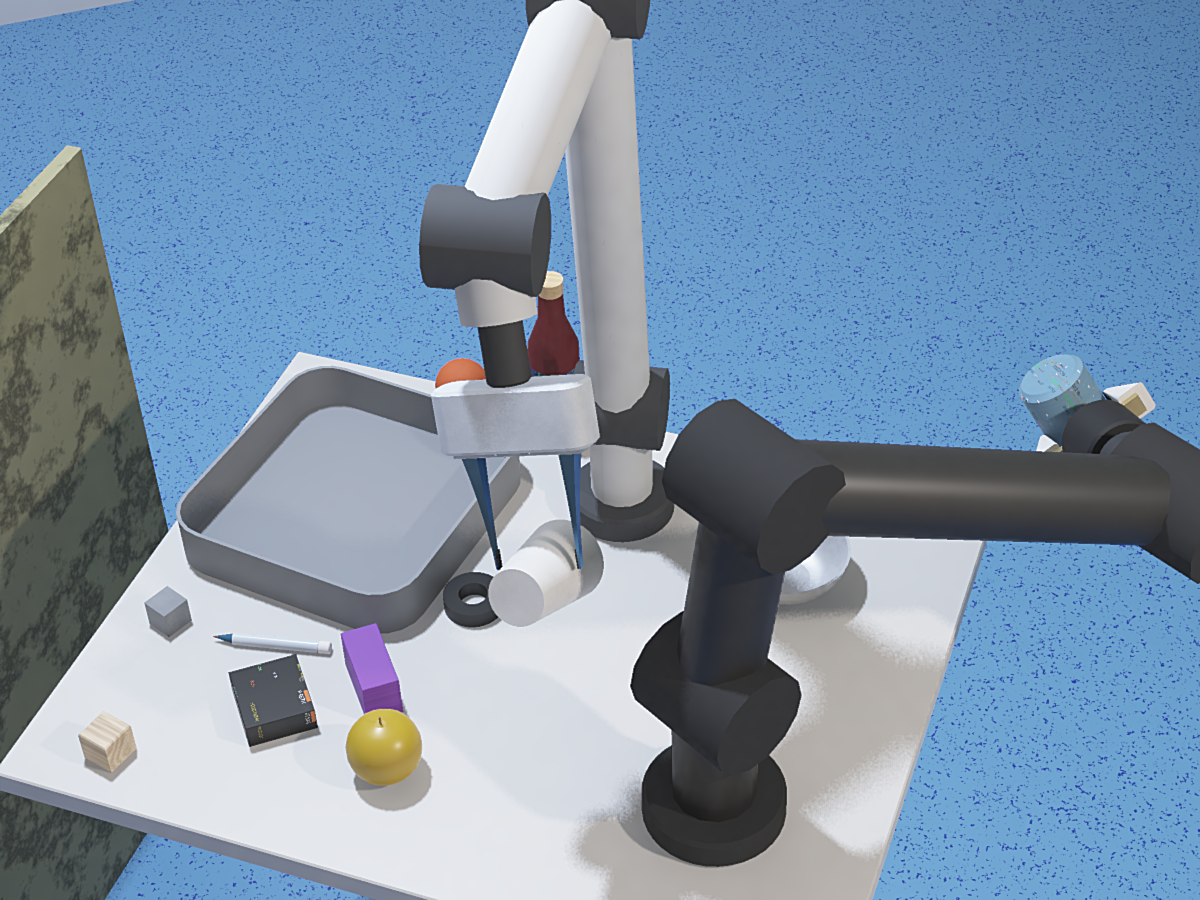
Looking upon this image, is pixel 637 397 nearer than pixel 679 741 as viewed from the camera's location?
No

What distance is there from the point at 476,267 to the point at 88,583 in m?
1.20

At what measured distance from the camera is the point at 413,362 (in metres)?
3.97

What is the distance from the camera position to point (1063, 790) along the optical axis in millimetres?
3181

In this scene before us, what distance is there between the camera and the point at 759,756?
1997 mm

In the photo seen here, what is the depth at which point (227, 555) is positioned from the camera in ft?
7.68

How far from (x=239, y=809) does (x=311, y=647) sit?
0.22 meters

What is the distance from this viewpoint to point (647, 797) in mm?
2090

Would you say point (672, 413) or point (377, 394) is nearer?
point (377, 394)

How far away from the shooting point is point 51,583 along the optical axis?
274.4 cm

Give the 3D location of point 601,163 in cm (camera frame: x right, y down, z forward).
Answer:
(0.1, -27.2, 201.7)

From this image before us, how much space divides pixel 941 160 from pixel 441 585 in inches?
92.87

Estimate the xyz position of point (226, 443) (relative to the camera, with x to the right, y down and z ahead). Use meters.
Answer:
(-0.670, -0.012, 3.814)

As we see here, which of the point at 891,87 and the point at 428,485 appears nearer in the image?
the point at 428,485

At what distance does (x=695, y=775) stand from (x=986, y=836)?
122.2 cm

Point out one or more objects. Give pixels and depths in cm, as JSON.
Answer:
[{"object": "block", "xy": [107, 741], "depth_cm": 215.9}]

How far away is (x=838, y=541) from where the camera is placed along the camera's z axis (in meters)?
2.35

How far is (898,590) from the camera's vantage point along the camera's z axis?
233.8cm
